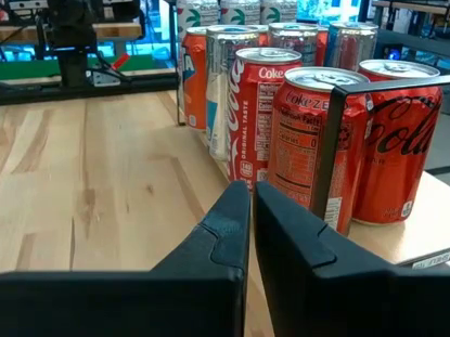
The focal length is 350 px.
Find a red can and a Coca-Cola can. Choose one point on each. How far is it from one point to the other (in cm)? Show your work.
Red can: pixel (193, 51), depth ≈ 40.2 cm
Coca-Cola can: pixel (292, 35), depth ≈ 35.2 cm
Gap in the image plane ≈ 10.3 cm
Depth gap = 40.2 - 35.2 = 5.0 cm
Straight-line distance = √(gap in the image plane² + depth gap²) = √(10.3² + 5.0²) = 11.4 cm
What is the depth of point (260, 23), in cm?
50.4
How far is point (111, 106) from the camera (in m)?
0.602
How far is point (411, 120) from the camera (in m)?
0.252
